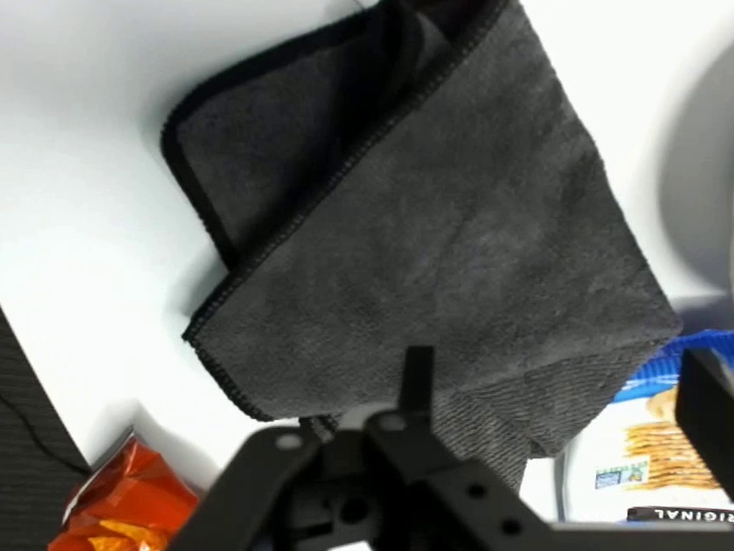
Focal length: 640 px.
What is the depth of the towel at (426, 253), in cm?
23.8
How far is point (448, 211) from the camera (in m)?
0.224
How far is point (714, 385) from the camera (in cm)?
14.6
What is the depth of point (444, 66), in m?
0.198
